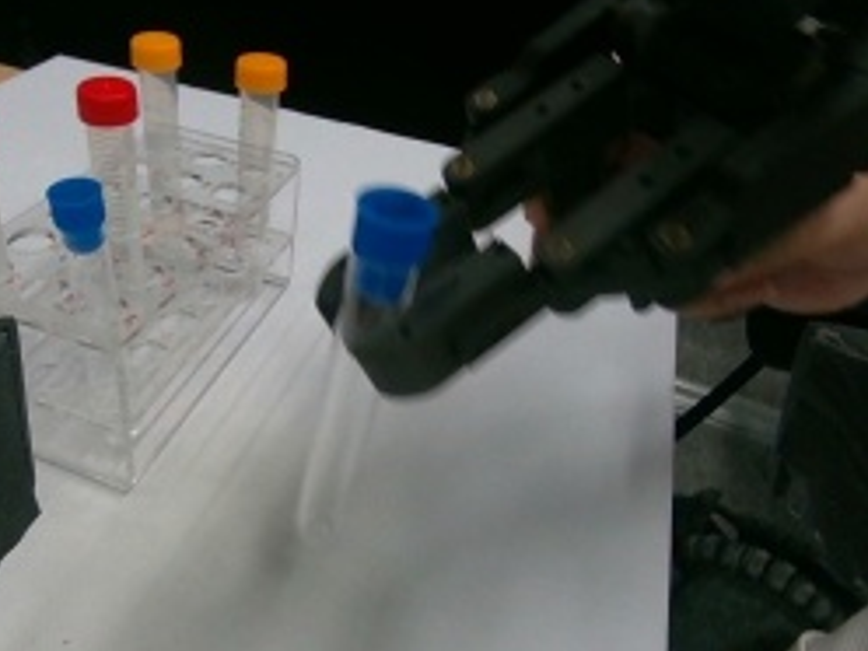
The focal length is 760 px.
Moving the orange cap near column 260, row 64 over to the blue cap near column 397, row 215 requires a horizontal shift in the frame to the right.
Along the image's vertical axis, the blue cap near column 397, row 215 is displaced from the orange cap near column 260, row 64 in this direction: down.
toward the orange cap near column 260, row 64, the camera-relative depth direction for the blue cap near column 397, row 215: farther
